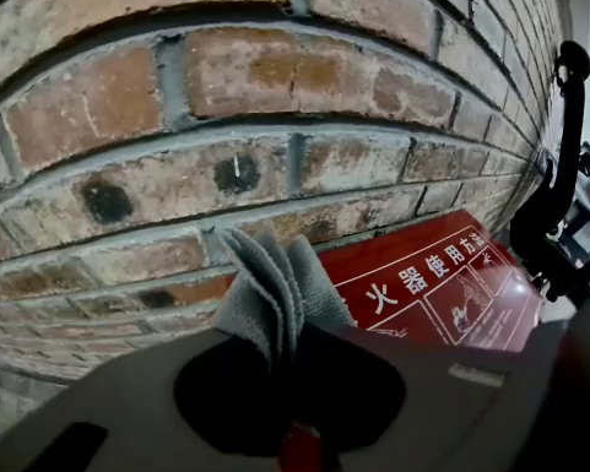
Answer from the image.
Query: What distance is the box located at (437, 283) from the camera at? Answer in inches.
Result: Close to 5.8 inches.
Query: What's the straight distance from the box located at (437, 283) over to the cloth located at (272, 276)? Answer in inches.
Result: Around 6.0 inches, point to point.
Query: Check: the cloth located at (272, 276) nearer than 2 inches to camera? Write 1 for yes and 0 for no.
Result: 0
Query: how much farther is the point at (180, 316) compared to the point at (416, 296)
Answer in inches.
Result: My estimate is 2.0 inches.
